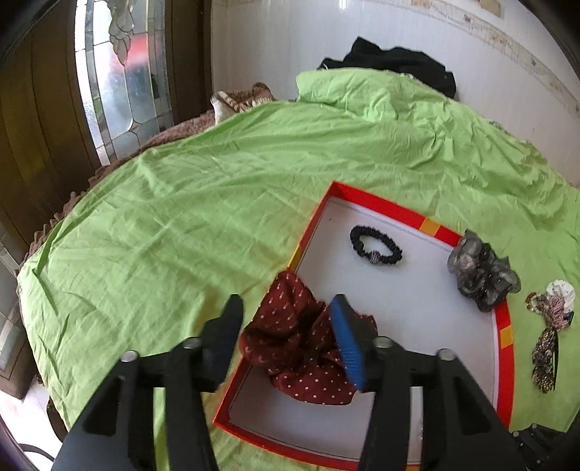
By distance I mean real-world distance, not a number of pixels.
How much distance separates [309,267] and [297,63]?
87.0 cm

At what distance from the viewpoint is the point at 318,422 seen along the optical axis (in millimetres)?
118

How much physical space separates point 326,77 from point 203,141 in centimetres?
36.2

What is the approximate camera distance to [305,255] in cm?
20.9

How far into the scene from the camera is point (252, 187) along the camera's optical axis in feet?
0.874

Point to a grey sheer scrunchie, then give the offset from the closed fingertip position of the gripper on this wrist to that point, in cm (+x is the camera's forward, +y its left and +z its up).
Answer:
(478, 271), offset (4.7, -20.9, 0.2)

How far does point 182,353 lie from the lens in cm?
6.8

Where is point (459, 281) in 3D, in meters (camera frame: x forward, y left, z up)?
(0.185, -0.183, -0.042)

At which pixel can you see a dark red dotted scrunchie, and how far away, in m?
(297, 344), 0.125 m

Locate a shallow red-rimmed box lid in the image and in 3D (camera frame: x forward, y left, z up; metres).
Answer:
(377,206), at (0.258, -0.109, 0.044)

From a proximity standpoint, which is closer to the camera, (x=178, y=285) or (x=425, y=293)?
(x=178, y=285)

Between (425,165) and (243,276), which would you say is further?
(425,165)

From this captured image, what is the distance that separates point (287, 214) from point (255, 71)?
89.2cm

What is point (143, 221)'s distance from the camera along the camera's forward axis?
213mm

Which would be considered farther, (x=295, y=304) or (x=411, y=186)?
(x=411, y=186)

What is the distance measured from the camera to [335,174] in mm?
325

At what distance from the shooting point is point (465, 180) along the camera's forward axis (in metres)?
0.382

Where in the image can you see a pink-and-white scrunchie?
[556, 300]

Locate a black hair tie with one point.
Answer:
[375, 246]

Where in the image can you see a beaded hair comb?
(545, 355)

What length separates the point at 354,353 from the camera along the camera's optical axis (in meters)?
0.075

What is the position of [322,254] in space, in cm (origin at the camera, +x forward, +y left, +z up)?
(21.4, -3.3, -1.2)

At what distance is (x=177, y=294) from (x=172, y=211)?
0.351ft
